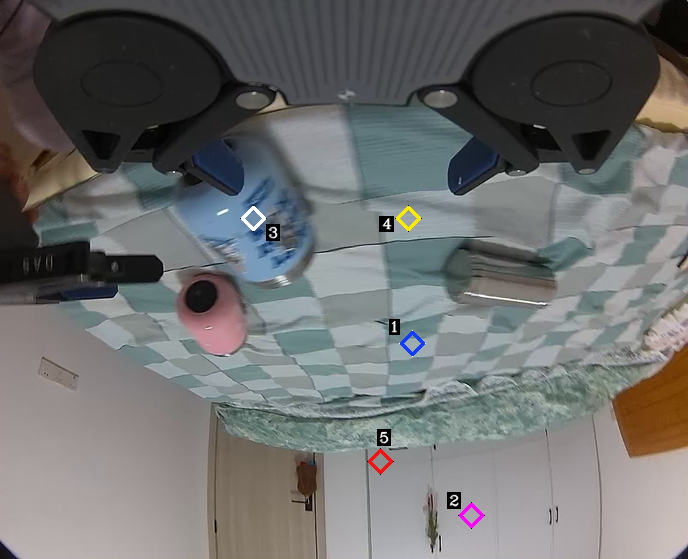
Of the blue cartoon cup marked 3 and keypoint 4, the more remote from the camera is keypoint 4.
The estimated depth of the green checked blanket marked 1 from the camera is 23.8 inches.
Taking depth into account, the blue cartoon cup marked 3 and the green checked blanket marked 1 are 18.6 inches apart.
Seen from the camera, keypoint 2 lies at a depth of 62.1 inches.
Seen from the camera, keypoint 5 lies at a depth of 75.6 inches.
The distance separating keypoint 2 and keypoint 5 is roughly 30.9 inches.
